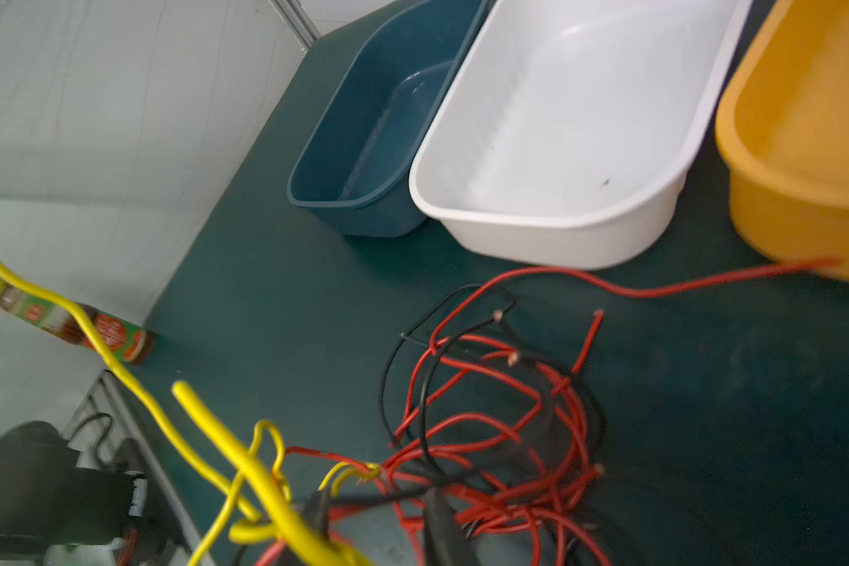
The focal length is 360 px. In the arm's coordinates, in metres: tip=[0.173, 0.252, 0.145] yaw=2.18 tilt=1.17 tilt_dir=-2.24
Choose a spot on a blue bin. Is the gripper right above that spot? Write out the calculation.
Blue bin: pixel (347, 182)
Going straight down, the gripper lands at: (518, 539)
Offset right in the picture ≈ -0.115 m
Offset up in the picture ≈ 0.341 m
Picture right, in the arm's axes = (cos(yaw), sin(yaw)) = (cos(2.18), sin(2.18)) = (-0.572, 0.820)
Picture up, in the arm's axes = (-sin(yaw), cos(yaw)) = (-0.820, -0.572)
Move = offset right × picture right + offset up × picture up = -0.115 × (-0.572, 0.820) + 0.341 × (-0.820, -0.572) = (-0.214, -0.289) m
Goal = tip + move = (0.173, 0.252) + (-0.214, -0.289) = (-0.041, -0.037) m
Distance to move = √((-0.214)² + (-0.289)²) = 0.360 m
Lined up (within 0.02 m)? 0.360 ≥ 0.02, so no
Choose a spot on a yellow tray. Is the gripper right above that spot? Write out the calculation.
Yellow tray: pixel (792, 113)
Going straight down, the gripper lands at: (518, 539)
Offset right in the picture ≈ 0.193 m
Offset up in the picture ≈ 0.177 m
Picture right, in the arm's axes = (cos(yaw), sin(yaw)) = (cos(2.18), sin(2.18)) = (-0.572, 0.820)
Picture up, in the arm's axes = (-sin(yaw), cos(yaw)) = (-0.820, -0.572)
Move = offset right × picture right + offset up × picture up = 0.193 × (-0.572, 0.820) + 0.177 × (-0.820, -0.572) = (-0.256, 0.057) m
Goal = tip + move = (0.173, 0.252) + (-0.256, 0.057) = (-0.083, 0.309) m
Distance to move = √((-0.256)² + 0.057²) = 0.262 m
Lined up (within 0.02 m)? 0.262 ≥ 0.02, so no
